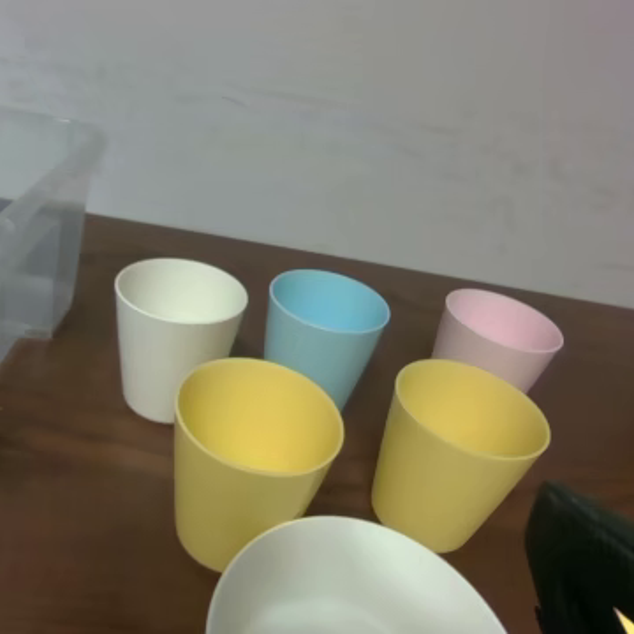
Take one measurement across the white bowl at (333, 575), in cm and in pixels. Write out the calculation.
Physical size ~ 10.0 cm
Opposite edges: (222, 575), (458, 575)
Apparent size = 458 - 222 = 236 px
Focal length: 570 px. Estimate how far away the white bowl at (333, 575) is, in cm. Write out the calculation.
Distance = focal length * physical size / apparent size = 570 * 10.0 / 236 = 24.2 cm
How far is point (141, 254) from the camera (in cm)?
55.1
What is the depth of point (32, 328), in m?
0.40
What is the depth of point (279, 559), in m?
0.24
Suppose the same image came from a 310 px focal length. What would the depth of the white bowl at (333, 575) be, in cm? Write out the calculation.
Distance = focal length * physical size / apparent size = 310 * 10.0 / 236 = 13.1 cm
